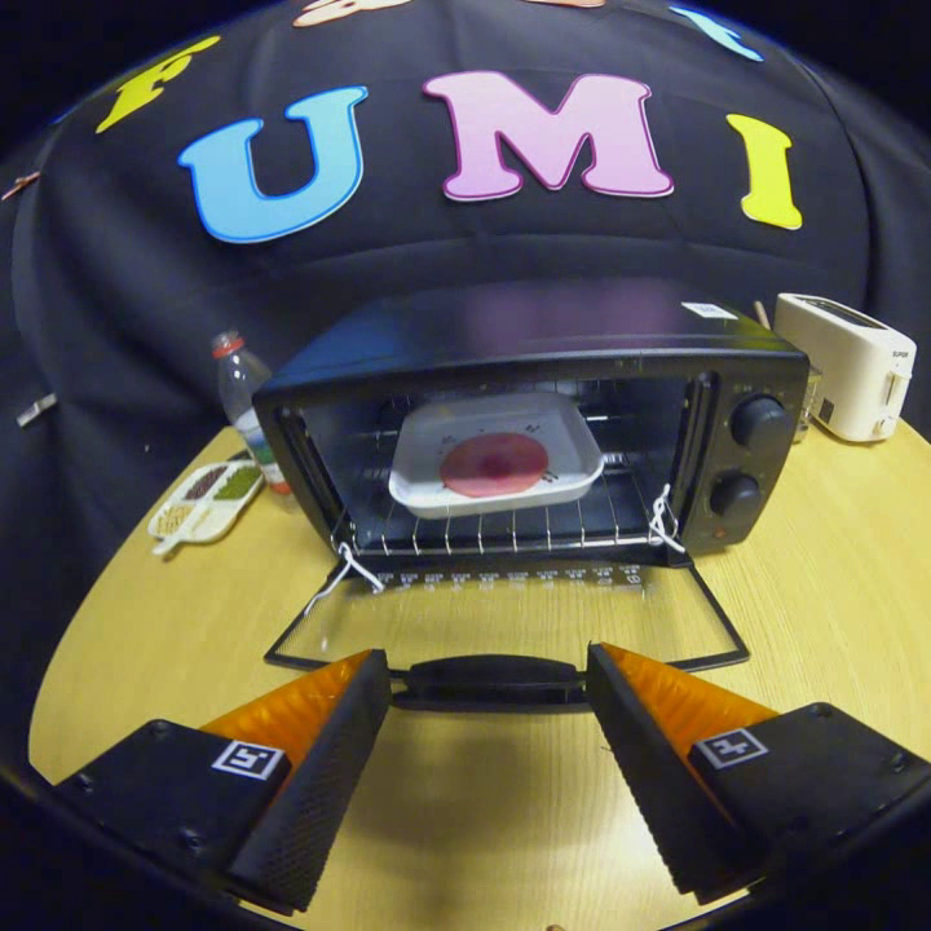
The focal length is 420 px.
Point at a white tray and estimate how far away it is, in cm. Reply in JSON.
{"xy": [535, 415], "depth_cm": 36.9}
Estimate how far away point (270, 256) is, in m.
0.51
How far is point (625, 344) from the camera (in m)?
0.20
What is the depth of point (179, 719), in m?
0.23
